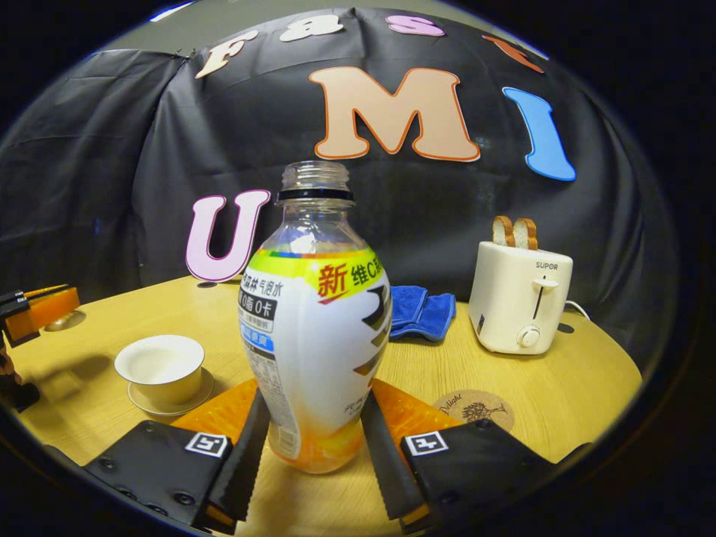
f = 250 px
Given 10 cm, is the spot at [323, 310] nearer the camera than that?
Yes

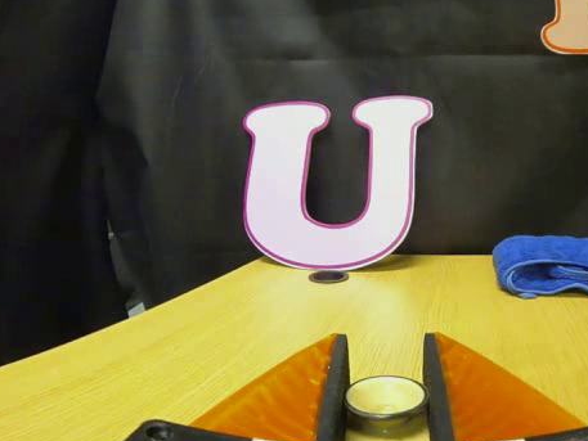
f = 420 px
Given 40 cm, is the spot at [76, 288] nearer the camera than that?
No

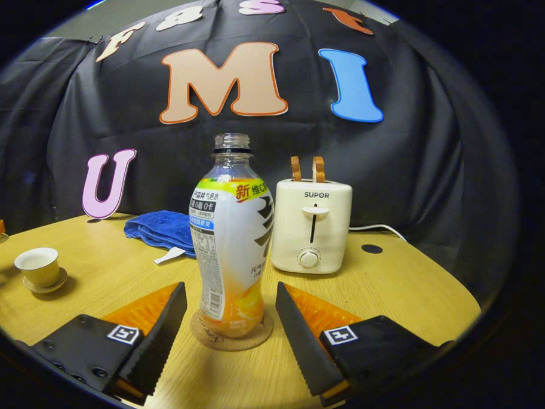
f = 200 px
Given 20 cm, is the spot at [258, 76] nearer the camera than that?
No

